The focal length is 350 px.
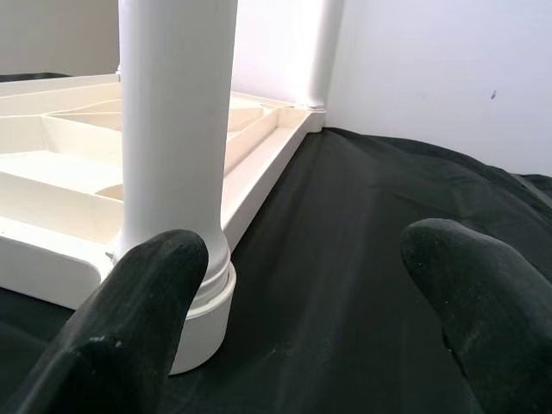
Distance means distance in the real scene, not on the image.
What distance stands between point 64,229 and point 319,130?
1.367 ft

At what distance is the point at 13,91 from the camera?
38.9cm

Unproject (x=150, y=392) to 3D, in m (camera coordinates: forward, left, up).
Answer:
(0.065, 0.023, -0.036)

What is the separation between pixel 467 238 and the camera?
7.9 cm

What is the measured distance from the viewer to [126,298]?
6.4cm

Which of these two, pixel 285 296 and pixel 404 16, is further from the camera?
pixel 404 16

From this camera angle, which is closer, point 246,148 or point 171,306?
point 171,306

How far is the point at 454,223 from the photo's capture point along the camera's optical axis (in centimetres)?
8.9

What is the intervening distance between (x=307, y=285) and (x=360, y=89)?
43.0cm

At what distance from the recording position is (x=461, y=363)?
0.075m

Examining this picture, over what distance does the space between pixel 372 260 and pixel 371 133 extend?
1.263 ft

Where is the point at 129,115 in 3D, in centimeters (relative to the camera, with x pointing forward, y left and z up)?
(11.2, 4.6, 2.7)

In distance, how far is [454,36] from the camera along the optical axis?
0.500 m

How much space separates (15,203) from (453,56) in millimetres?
551

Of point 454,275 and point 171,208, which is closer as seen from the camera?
point 454,275

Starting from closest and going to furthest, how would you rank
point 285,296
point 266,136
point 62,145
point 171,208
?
point 171,208, point 285,296, point 62,145, point 266,136

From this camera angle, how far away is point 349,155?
0.443 metres

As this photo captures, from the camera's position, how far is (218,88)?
0.115 meters

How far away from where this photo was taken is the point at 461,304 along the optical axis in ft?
0.247

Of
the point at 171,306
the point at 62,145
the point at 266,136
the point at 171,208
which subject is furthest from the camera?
the point at 266,136

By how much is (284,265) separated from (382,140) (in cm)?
38.2

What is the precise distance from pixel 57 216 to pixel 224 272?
0.121m

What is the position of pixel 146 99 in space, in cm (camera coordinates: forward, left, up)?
(10.7, 3.9, 3.0)
